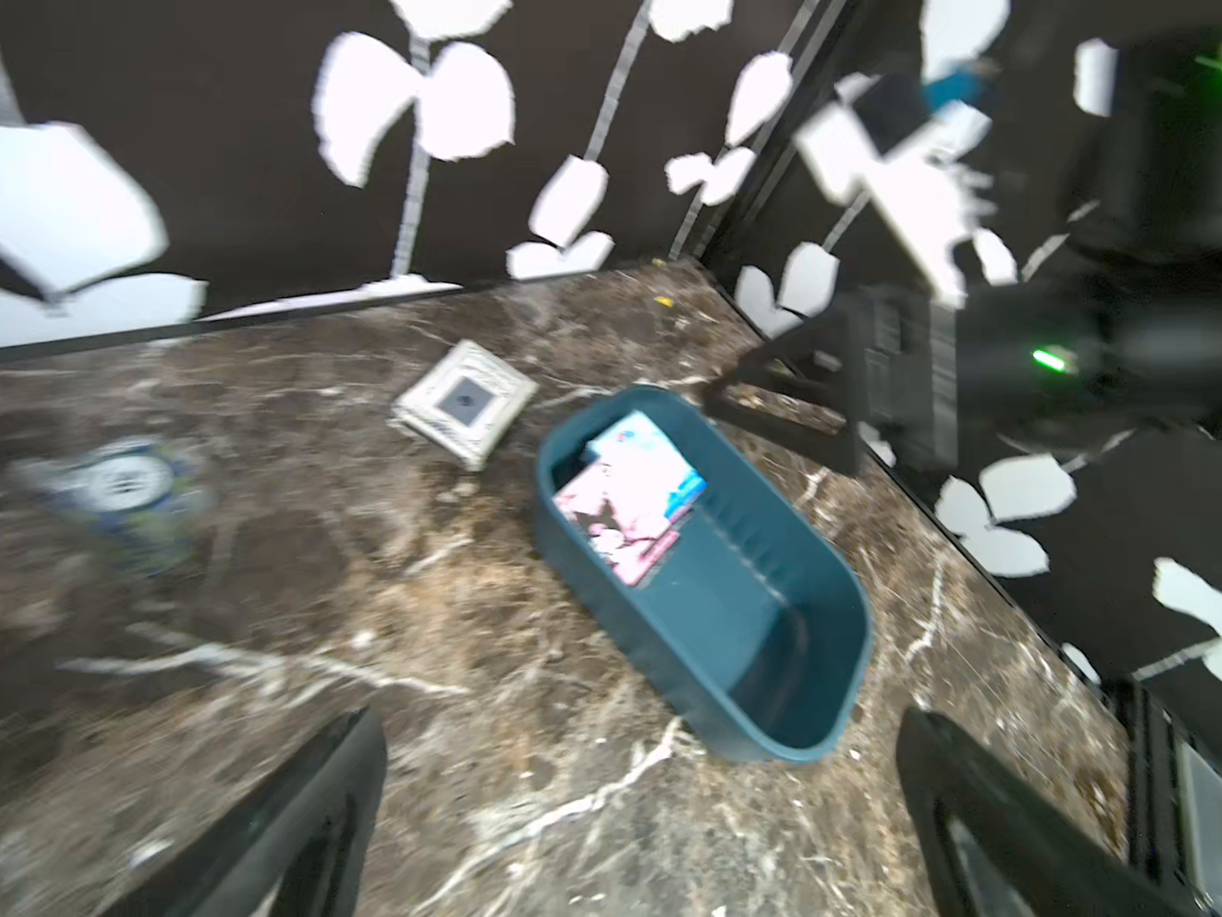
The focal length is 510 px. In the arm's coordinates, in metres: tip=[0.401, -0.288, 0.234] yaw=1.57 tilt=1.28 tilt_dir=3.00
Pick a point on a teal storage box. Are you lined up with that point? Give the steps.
Teal storage box: at (741, 625)
Spot straight below the gripper: (450, 883)
Gap right in the picture: about 0.178 m
Gap up in the picture: about 0.152 m
Picture right, in the arm's axes = (cos(yaw), sin(yaw)) = (cos(1.57), sin(1.57)) = (0.001, 1.000)
Picture up, in the arm's axes = (-sin(yaw), cos(yaw)) = (-1.000, 0.001)
Move = gap right * picture right + gap up * picture up = 0.178 * (0.001, 1.000) + 0.152 * (-1.000, 0.001) = (-0.152, 0.178) m
Goal = tip + move = (0.401, -0.288) + (-0.152, 0.178) = (0.249, -0.110) m
Distance to move = sqrt((-0.152)^2 + 0.178^2) = 0.234 m
Lined up (within 0.02 m)? 0.234 >= 0.02, so no
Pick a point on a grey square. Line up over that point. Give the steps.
Grey square: at (467, 399)
Spot straight below the gripper: (450, 883)
Gap right in the picture: about -0.060 m (measured parallel to the ground, though from here the point appears right of the landing spot)
Gap up in the picture: about 0.258 m
Picture right, in the arm's axes = (cos(yaw), sin(yaw)) = (cos(1.57), sin(1.57)) = (0.001, 1.000)
Picture up, in the arm's axes = (-sin(yaw), cos(yaw)) = (-1.000, 0.001)
Move = gap right * picture right + gap up * picture up = -0.060 * (0.001, 1.000) + 0.258 * (-1.000, 0.001) = (-0.258, -0.060) m
Goal = tip + move = (0.401, -0.288) + (-0.258, -0.060) = (0.143, -0.348) m
Distance to move = sqrt((-0.258)^2 + (-0.060)^2) = 0.265 m
Lined up to begin with (within 0.02 m)? 0.265 >= 0.02, so no
